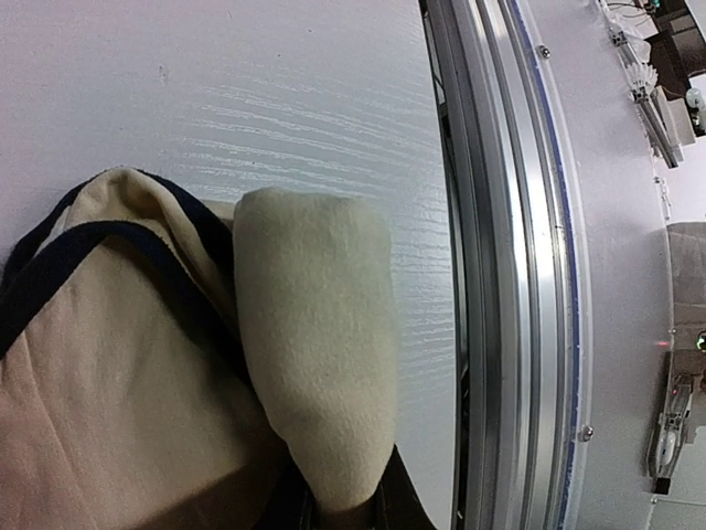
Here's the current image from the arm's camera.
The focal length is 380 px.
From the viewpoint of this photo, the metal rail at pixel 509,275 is 15.2 cm away.
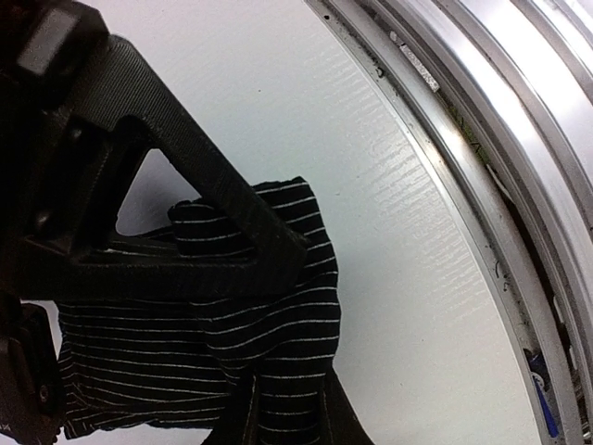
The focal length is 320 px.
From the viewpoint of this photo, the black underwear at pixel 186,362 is 10.7 cm away.
